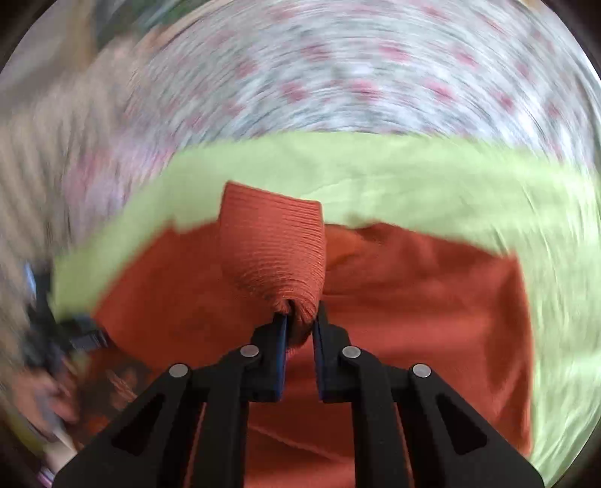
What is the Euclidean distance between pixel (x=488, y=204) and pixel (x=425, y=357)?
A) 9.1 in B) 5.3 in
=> A
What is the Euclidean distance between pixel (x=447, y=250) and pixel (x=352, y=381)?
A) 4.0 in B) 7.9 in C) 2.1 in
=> B
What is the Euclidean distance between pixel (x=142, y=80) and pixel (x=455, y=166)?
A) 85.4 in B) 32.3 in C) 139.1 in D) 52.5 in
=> B
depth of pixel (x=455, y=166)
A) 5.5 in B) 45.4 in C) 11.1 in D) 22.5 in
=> C
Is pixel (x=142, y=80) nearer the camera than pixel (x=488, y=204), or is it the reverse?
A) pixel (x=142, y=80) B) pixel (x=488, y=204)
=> B
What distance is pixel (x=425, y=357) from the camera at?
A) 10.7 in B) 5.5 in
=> B
